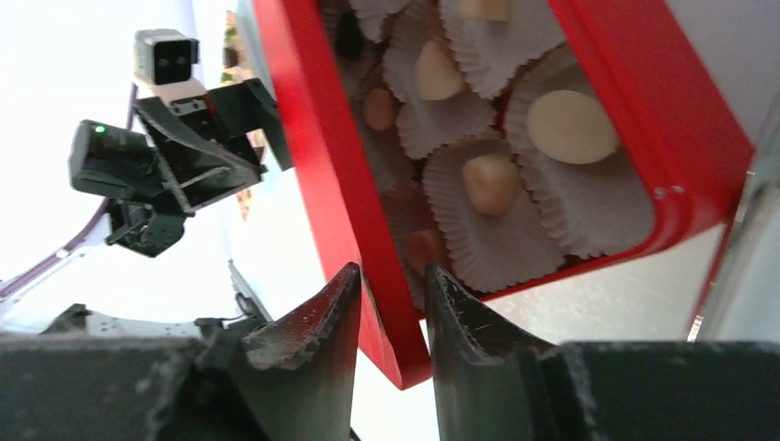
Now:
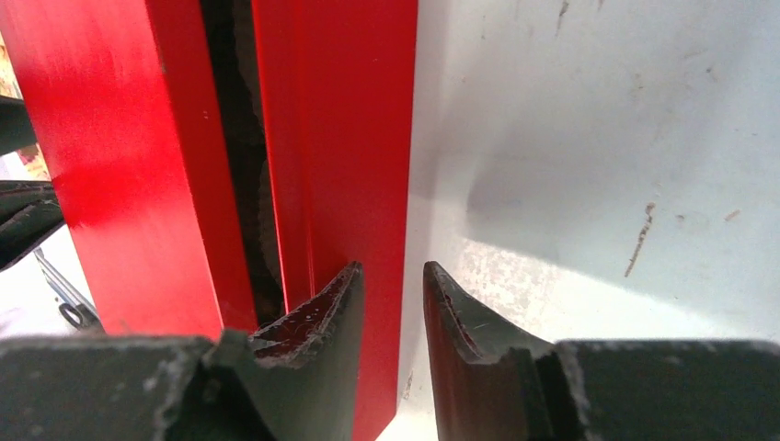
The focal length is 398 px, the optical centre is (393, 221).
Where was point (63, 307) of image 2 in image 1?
[238, 297]
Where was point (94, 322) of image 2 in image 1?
[255, 310]
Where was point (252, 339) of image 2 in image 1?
on the gripper
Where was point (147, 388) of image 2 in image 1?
on the gripper
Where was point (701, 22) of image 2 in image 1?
out of view
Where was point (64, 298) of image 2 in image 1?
[241, 295]
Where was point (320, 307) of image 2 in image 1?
on the gripper
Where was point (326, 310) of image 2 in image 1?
on the gripper
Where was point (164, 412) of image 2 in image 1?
on the gripper
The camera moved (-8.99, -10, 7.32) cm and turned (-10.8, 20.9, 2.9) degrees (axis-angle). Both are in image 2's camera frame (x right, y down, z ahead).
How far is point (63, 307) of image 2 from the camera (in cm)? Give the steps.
Same point in image 1: (238, 297)
Lens distortion: small
Without the rotation = (238, 297) rotated by (10.8, -20.9, -2.9) degrees = (43, 243)
Shift in y = 243 - 307 = -64 px
Pixels from centre = 243 - 221 = 22 px
Depth = (focal length · move down - pixels from centre · move ahead) / shift = (398 · (-10) - 22 · 7.32) / (-64) = (-3980 - 161.04) / (-64) = -4141.04 / (-64) = 64.7 cm
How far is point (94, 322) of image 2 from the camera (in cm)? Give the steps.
Same point in image 1: (255, 310)
Lens distortion: small
Without the rotation = (255, 310) rotated by (10.8, -20.9, -2.9) degrees = (71, 256)
Shift in y = 256 - 322 = -66 px
Pixels from centre = 256 - 221 = 35 px
Depth = (focal length · move down - pixels from centre · move ahead) / shift = (398 · (-10) - 35 · 7.32) / (-66) = (-3980 - 256.2) / (-66) = -4236.2 / (-66) = 64.2 cm
